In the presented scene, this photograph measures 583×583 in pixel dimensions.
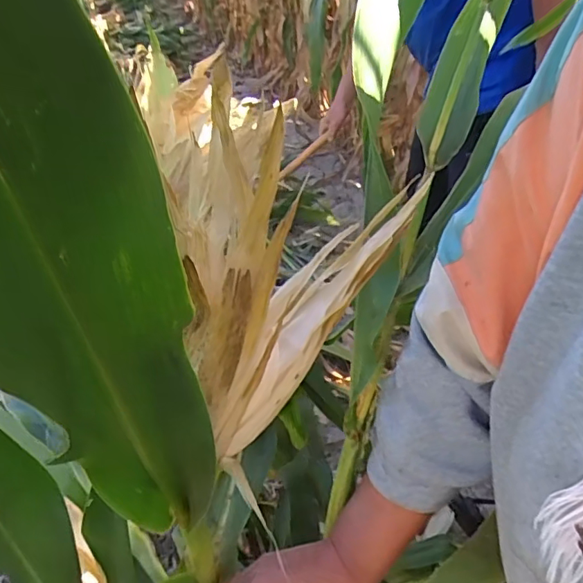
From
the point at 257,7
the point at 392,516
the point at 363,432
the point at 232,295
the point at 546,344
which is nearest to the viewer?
the point at 546,344

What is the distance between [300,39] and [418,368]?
2.022 meters

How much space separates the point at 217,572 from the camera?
0.432 meters

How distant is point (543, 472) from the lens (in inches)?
8.93

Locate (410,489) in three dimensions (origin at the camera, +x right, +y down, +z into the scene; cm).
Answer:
(8.7, 14.5, 37.7)

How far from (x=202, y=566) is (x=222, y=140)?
1.135 ft

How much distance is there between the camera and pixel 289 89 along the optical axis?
2314 mm

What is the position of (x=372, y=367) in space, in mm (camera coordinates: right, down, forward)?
(63, 60, 404)

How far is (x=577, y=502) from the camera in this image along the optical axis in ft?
0.637

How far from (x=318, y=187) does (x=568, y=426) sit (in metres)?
2.080

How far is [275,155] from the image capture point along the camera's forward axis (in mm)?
251

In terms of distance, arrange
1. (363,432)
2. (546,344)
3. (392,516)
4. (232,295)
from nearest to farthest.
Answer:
(546,344) → (232,295) → (392,516) → (363,432)

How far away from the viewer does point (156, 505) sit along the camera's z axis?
0.317 metres

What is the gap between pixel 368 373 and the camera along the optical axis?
405 mm

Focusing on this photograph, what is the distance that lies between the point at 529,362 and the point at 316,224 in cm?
176.9

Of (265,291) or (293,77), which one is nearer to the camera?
(265,291)

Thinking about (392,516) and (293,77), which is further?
(293,77)

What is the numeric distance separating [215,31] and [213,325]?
8.652 feet

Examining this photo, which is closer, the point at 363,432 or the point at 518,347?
the point at 518,347

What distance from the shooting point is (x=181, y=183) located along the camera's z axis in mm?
403

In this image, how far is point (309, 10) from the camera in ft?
6.036

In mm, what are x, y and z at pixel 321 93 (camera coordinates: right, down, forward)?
(136, -893, 2318)

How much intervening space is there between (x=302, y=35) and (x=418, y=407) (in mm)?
2030
